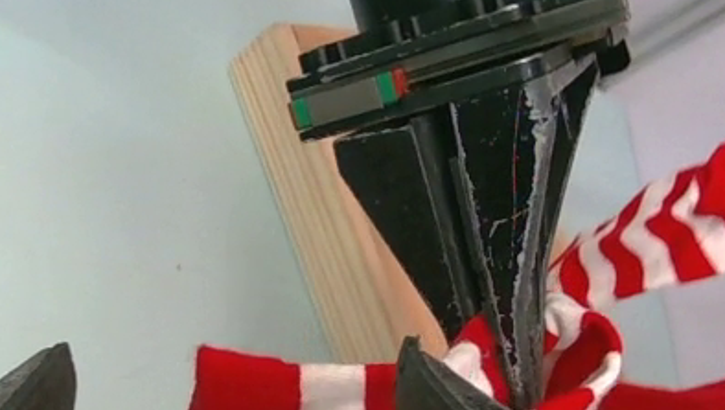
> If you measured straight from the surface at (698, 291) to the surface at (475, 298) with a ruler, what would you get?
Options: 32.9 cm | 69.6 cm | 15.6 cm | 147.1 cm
69.6 cm
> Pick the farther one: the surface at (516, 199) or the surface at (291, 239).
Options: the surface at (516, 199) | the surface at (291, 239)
the surface at (291, 239)
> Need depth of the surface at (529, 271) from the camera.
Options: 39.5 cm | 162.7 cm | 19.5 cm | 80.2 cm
19.5 cm
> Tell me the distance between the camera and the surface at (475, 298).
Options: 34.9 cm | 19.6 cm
19.6 cm
